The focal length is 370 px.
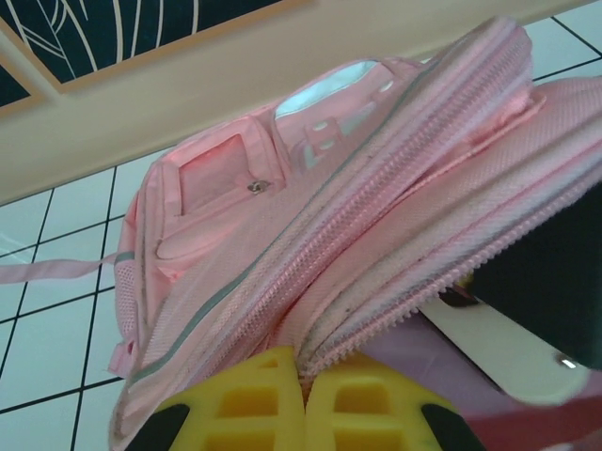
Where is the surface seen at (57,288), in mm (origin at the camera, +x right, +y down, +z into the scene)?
(-273, 69, 417)

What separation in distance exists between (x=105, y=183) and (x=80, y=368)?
0.25m

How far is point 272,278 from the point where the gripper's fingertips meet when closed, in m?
0.02

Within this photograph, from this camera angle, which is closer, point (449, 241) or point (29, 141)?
point (449, 241)

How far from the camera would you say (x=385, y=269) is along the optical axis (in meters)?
0.08

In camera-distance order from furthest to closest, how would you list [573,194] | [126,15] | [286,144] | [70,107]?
[70,107], [126,15], [286,144], [573,194]

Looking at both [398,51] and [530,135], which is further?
[398,51]

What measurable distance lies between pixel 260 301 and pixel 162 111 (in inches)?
18.45

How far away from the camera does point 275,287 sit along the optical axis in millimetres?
96

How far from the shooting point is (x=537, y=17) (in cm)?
46.4

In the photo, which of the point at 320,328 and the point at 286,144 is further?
the point at 286,144

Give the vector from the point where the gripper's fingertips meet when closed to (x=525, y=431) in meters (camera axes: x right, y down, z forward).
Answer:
(0.118, 0.074, 0.101)

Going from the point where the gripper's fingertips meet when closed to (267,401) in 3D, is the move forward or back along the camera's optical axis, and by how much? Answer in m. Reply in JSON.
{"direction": "back", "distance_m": 0.023}

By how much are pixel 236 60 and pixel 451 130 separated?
434mm

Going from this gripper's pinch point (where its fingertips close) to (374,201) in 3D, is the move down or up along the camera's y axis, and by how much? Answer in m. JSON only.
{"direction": "up", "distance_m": 0.041}

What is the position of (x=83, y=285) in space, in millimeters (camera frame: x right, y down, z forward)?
(-240, 64, 410)

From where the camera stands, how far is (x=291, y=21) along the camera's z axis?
439mm

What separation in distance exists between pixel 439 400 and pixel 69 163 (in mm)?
597

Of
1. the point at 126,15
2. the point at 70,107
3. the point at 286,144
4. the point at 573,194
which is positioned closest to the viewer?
the point at 573,194

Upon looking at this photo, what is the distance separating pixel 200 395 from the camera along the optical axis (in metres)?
0.07

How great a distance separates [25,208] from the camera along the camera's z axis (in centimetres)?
51.9

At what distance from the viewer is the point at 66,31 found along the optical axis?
0.41 meters

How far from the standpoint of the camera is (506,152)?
8.1cm

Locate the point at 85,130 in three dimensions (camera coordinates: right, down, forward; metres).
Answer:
(-0.288, -0.131, 0.496)

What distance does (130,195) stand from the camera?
0.47 metres

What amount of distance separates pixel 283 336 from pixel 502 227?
57 mm

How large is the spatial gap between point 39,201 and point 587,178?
615 millimetres
